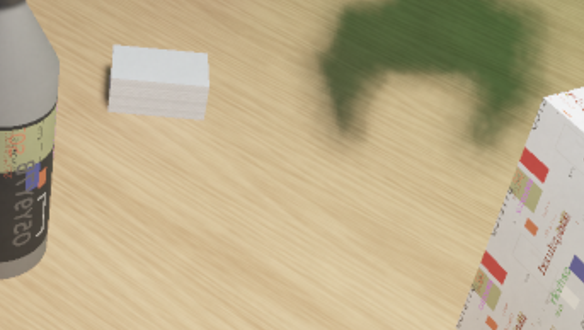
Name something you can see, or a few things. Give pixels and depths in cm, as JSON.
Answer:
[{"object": "block", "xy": [159, 82], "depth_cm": 84.7}, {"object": "box", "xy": [581, 256], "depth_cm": 64.6}]

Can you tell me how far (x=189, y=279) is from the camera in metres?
0.744

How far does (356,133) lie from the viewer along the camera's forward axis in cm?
89.4

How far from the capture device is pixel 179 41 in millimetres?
948

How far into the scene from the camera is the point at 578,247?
25.45 inches
